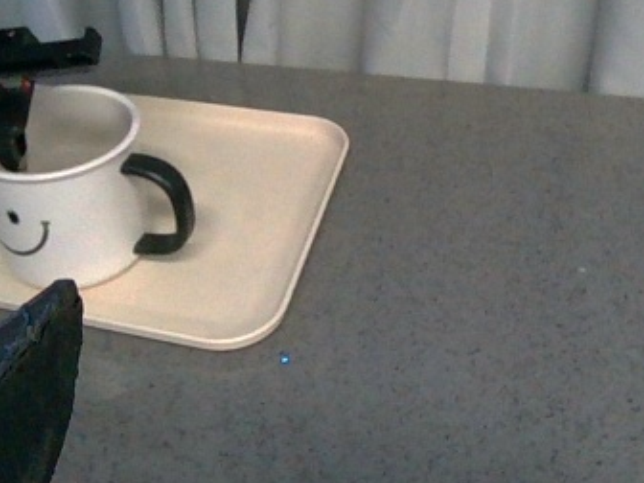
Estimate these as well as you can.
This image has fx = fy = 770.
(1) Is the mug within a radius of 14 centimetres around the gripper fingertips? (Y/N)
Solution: N.
